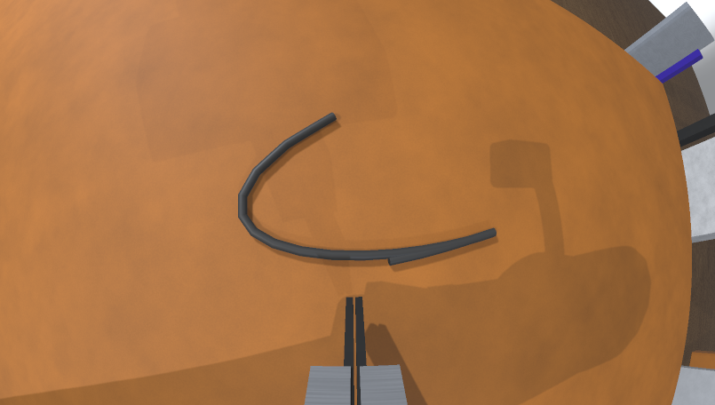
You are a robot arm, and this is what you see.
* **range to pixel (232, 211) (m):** 0.158
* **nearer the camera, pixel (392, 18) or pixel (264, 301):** pixel (264, 301)
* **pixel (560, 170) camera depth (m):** 0.199
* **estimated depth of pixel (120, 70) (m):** 0.164
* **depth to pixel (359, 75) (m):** 0.188
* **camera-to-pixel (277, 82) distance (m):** 0.179
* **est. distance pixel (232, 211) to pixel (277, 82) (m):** 0.085
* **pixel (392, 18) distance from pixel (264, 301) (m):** 0.213
